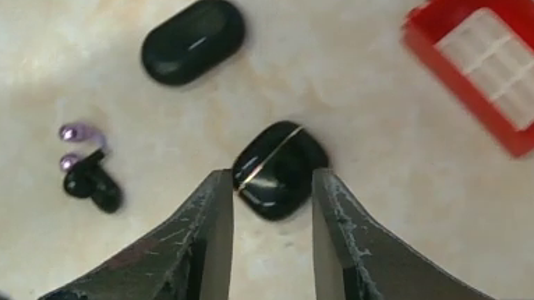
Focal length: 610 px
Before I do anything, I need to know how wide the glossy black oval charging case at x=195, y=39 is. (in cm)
about 3.8 cm

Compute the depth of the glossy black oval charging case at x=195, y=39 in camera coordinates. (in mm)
about 349 mm

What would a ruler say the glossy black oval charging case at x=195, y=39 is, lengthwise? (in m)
about 0.065 m

